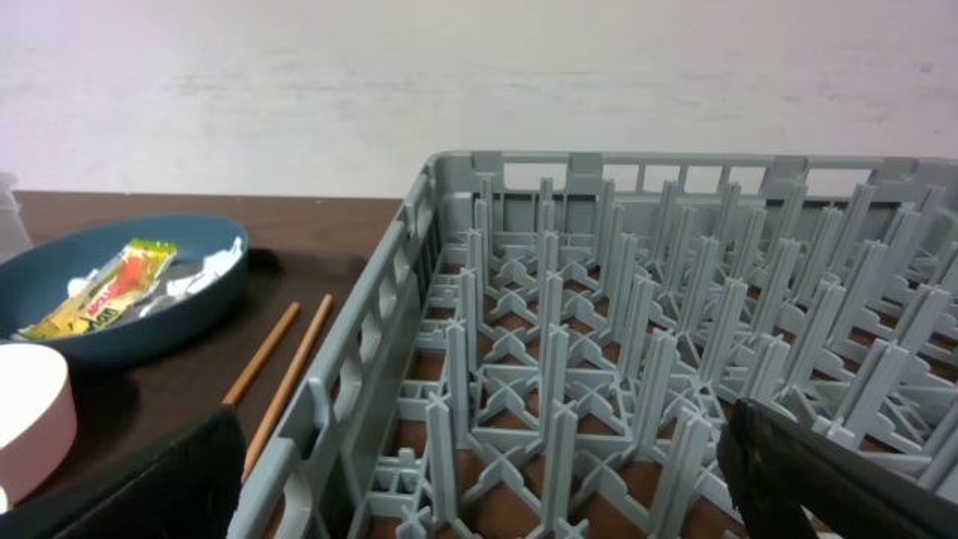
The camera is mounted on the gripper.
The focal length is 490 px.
Q1. With col = 1 - int(2 * x / width), which index would the white bowl @ column 38, row 442 get, column 1 or column 0?
A1. column 1

Q2. What sign is the white bowl @ column 38, row 442's horizontal offset from centre if leftward counts as positive, positive or negative?
A2. positive

